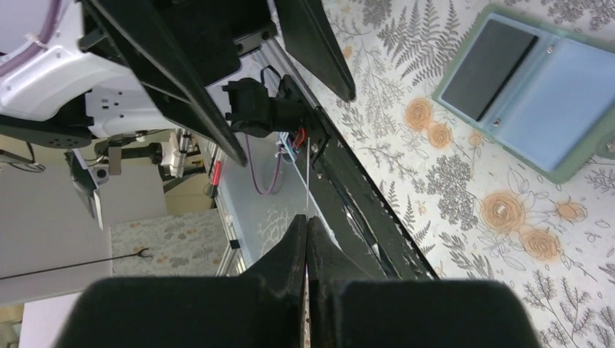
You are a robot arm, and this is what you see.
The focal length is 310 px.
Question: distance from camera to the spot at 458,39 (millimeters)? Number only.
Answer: 336

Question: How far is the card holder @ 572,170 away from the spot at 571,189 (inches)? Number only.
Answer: 0.7

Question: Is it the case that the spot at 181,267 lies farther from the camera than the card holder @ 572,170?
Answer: yes

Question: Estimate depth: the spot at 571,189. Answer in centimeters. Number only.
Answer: 26.0

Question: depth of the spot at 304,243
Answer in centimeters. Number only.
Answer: 10.4

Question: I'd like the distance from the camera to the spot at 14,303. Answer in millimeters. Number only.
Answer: 1731

